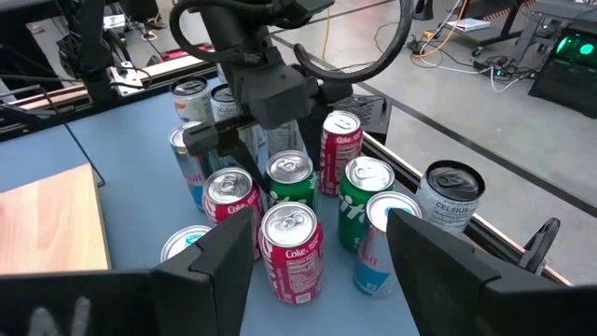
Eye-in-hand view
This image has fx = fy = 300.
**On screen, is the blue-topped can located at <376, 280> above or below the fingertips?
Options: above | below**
below

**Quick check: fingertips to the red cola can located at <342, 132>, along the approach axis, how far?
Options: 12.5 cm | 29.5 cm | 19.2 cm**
29.5 cm

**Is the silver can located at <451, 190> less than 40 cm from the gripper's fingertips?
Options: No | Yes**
Yes

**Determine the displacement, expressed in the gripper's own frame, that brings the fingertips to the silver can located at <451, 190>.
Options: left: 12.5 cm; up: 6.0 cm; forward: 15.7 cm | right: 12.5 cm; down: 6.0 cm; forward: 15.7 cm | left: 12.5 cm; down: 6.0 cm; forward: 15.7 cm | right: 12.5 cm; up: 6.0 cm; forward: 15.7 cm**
right: 12.5 cm; down: 6.0 cm; forward: 15.7 cm

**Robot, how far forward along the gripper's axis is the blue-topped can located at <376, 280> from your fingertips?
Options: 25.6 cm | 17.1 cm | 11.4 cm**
17.1 cm

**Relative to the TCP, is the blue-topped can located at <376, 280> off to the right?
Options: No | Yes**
Yes

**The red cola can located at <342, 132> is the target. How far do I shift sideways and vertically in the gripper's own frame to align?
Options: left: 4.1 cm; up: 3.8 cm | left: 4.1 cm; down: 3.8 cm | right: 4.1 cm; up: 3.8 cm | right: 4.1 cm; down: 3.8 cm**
right: 4.1 cm; down: 3.8 cm

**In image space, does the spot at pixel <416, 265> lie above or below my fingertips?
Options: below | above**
below

